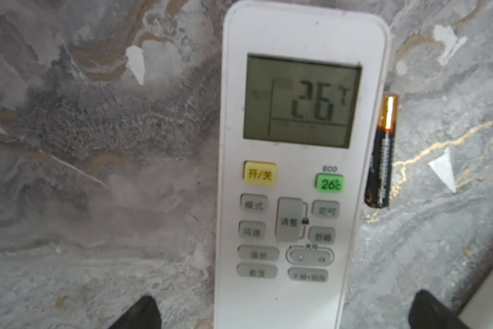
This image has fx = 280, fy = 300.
[request] Camera's view: is leftward or rightward the way to push the white remote control so it ends up touching the battery at (x=380, y=172)?
[reply] rightward
[request] If an object sitting exactly at the photo's centre swapped places with the battery at (x=380, y=172), which way would the battery at (x=380, y=172) move, left or right?
[reply] left
[request] Cropping slivers off the image's upper edge, which object is lost sooner, the white remote control or the battery at (x=380, y=172)?
[reply] the white remote control
